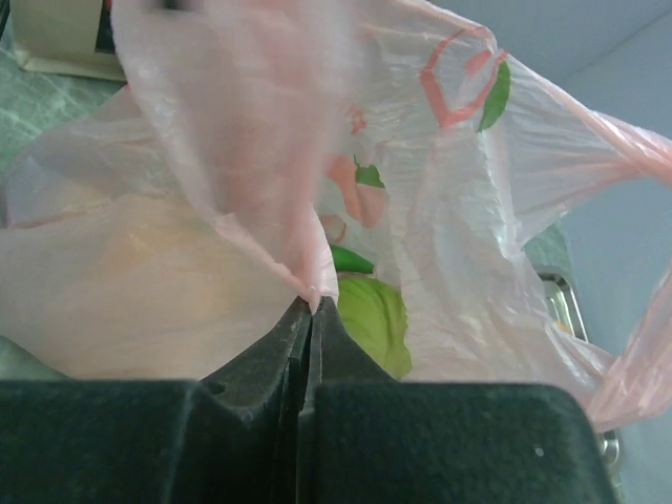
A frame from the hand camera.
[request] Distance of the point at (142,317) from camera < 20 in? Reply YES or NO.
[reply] YES.
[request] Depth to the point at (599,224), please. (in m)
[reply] 0.645 m.
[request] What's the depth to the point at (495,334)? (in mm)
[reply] 234 mm.
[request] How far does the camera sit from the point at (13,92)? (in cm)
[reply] 35.6 cm.
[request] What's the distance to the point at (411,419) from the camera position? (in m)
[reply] 0.032 m.
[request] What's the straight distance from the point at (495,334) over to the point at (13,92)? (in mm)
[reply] 398 mm.
